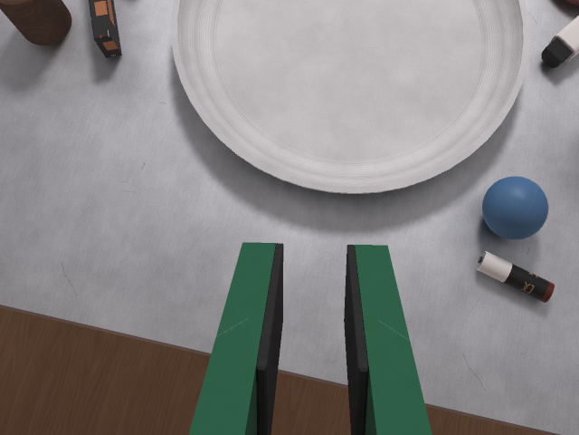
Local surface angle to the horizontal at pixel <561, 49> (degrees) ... 1°
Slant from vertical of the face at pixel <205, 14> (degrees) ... 66°
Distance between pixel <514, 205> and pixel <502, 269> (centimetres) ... 5 centimeters
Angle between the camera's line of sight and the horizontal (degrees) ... 77°
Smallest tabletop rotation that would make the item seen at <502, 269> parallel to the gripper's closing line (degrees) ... 25°
